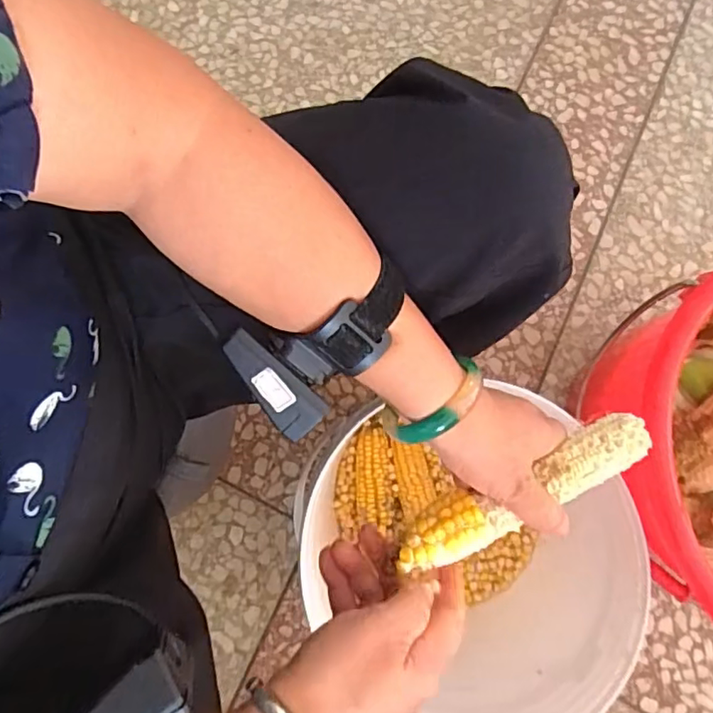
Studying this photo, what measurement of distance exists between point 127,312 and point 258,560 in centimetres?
43.7

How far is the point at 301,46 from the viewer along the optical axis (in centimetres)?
72.6

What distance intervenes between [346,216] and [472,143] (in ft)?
0.252

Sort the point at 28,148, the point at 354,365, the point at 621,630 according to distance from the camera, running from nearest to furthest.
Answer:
1. the point at 28,148
2. the point at 354,365
3. the point at 621,630

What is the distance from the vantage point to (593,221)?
0.703 metres

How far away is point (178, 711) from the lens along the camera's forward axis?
28.1cm

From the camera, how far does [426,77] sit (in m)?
0.293

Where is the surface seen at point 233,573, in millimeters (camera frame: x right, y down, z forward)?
(-140, 233, 697)

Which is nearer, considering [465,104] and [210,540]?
[465,104]

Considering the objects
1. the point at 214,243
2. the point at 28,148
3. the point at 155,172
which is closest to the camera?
the point at 28,148

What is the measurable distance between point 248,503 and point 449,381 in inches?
17.82

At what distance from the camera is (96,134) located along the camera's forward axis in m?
0.193

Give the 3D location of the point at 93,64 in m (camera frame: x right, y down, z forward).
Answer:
(-0.092, -0.103, 0.180)

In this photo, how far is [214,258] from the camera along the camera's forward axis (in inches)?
10.26

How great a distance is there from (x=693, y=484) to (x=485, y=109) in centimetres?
42.8

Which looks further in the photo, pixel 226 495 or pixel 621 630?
pixel 226 495

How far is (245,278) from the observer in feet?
0.873

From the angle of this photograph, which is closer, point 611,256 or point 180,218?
point 180,218

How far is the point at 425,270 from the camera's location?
31.2cm

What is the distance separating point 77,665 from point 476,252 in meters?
0.315

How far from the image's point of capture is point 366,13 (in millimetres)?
722

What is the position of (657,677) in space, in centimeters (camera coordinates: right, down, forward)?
(32.2, 32.8, 68.7)

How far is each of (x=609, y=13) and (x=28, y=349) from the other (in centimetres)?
83.5
